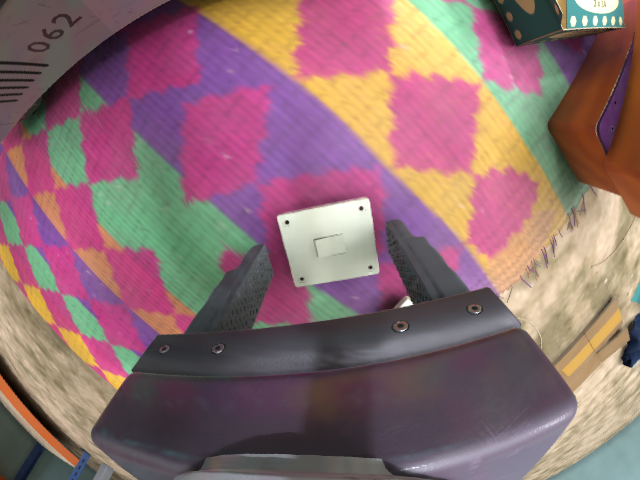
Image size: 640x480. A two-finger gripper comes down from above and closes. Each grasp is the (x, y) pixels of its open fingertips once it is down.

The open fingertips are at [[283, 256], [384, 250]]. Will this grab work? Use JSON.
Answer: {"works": true}

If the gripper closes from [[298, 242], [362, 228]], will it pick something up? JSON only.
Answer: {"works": false, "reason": "too_narrow"}

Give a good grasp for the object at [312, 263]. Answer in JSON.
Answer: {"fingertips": [[276, 245], [385, 225]]}

